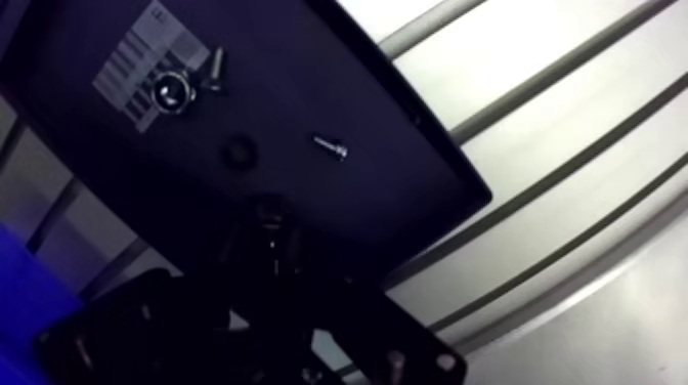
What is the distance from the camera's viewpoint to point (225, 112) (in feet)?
0.52

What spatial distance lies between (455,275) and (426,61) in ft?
0.38

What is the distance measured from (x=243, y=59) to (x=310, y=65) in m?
0.03

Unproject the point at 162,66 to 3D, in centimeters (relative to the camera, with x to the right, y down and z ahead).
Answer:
(-7.5, -5.8, 14.7)

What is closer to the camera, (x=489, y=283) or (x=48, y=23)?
(x=48, y=23)

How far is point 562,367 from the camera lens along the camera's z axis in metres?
0.24

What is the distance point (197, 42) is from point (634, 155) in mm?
228

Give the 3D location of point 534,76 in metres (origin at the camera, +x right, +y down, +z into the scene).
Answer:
(0.091, -0.059, 0.161)

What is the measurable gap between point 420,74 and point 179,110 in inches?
3.96

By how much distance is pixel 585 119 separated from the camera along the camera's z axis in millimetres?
164

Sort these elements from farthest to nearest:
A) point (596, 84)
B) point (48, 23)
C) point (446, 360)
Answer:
point (596, 84), point (48, 23), point (446, 360)

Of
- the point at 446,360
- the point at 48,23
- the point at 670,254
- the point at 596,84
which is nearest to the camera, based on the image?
the point at 446,360

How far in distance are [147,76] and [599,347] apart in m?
0.33

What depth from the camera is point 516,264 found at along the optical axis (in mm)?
205

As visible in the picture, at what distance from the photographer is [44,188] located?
18.0 cm

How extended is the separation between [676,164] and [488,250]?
14.2 cm

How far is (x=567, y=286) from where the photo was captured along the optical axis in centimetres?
21.3

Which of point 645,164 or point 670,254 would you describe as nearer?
point 645,164

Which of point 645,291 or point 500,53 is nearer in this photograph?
point 500,53

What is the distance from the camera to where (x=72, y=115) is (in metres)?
0.15

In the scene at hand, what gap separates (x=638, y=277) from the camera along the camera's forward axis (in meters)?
0.20

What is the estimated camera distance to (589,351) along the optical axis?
9.28 inches

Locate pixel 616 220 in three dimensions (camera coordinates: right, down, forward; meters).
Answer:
(0.168, 0.011, 0.195)
